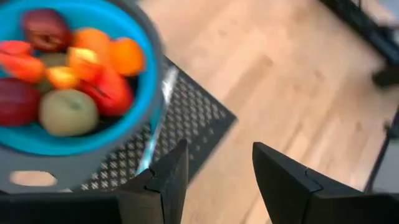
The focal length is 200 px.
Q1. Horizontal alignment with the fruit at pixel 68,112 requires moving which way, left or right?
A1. Left

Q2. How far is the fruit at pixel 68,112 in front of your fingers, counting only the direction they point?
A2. Around 0.074 m

